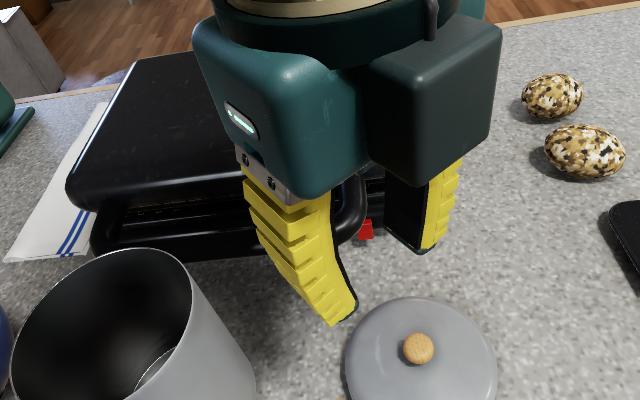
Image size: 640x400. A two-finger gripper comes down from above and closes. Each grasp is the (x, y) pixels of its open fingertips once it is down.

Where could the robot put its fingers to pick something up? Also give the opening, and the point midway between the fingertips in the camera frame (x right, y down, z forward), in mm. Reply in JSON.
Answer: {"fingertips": [[532, 155], [635, 160]], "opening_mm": 90, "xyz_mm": [257, -41, 430]}

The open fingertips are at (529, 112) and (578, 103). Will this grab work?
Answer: No

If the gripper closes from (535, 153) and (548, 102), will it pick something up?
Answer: No

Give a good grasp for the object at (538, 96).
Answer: [[510, 108], [592, 98]]

